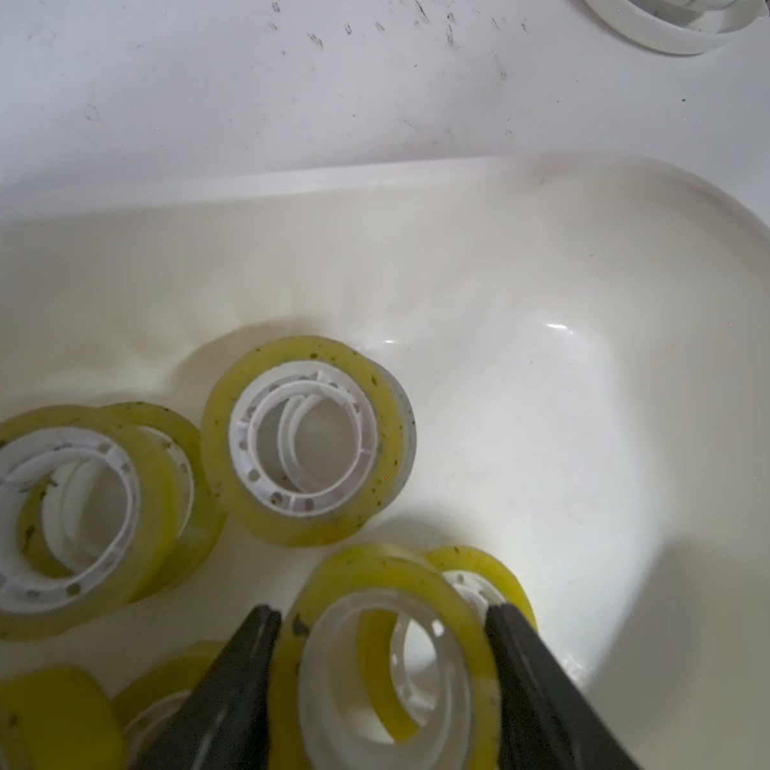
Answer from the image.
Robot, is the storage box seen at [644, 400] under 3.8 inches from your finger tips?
no
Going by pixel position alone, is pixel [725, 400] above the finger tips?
yes
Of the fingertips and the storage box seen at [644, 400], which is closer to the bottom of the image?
the fingertips
